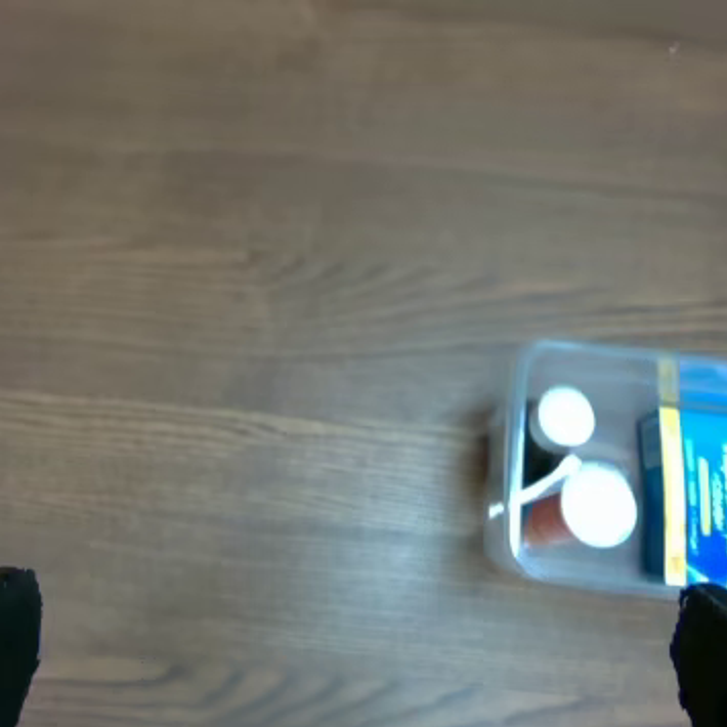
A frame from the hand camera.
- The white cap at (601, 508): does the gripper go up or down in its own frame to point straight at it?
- Move the gripper down.
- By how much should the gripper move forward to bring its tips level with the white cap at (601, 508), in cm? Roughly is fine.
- 18 centimeters along the approach axis.
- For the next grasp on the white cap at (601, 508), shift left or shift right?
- It's right for the white cap at (601, 508).
